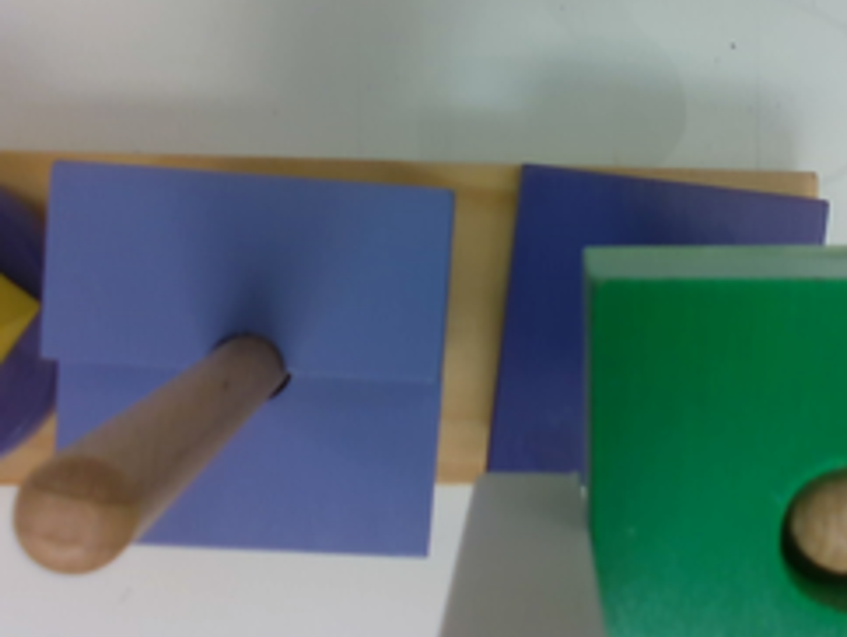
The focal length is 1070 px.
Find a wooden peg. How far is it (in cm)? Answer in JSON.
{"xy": [99, 495], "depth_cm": 11.8}
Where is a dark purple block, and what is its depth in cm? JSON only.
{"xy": [572, 211], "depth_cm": 27.2}
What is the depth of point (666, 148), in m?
0.31
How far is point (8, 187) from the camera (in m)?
0.27
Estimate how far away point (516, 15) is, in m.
0.30
